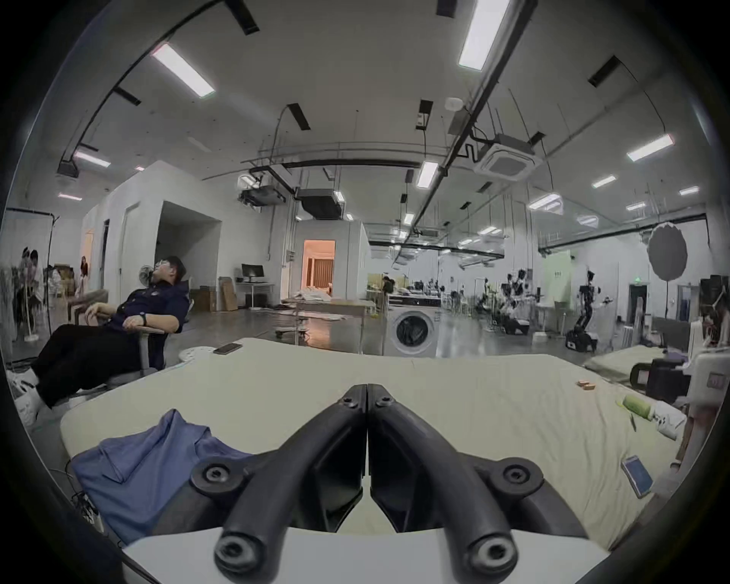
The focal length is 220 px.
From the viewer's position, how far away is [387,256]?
8.949 meters

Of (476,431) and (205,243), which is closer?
(476,431)

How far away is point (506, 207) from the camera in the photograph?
648.3 cm

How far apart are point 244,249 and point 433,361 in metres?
6.347

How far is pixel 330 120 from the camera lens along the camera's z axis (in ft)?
15.352

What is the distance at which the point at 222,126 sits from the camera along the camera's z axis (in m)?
4.184

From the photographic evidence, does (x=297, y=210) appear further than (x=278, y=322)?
Yes

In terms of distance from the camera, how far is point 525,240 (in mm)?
6060

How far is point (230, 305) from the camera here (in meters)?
5.014

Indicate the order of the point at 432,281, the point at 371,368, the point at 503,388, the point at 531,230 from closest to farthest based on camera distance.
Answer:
the point at 503,388
the point at 371,368
the point at 531,230
the point at 432,281

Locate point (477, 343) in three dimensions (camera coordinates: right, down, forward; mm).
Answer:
(2137, 980, 3680)

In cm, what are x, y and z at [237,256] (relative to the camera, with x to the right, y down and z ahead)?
(-367.8, -103.3, 542.8)

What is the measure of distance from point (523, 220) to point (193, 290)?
34.943ft

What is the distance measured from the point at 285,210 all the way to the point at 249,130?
2992mm

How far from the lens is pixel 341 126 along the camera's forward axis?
492.6cm

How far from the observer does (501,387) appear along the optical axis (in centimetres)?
71.3

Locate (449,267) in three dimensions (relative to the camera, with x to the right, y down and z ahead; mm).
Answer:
(3557, -1075, 8641)

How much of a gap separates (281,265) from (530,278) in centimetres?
844.9

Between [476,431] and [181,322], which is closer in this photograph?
[476,431]

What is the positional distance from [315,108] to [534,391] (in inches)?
257.89

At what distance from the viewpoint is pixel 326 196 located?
5762 mm

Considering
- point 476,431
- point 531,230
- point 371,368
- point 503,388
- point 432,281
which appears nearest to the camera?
point 476,431

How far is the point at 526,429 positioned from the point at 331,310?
2.021m
